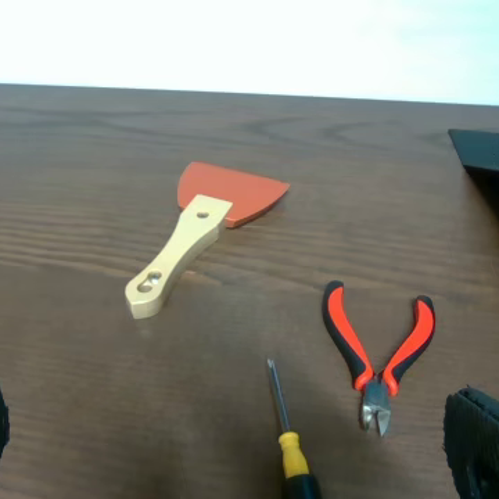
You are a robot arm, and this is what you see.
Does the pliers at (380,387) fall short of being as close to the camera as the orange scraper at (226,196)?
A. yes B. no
B. no

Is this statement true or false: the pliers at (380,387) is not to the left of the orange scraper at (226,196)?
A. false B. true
B. true

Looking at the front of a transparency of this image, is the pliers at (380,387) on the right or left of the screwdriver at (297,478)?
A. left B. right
B. right

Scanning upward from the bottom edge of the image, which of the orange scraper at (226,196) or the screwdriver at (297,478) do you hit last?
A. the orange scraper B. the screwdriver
A. the orange scraper

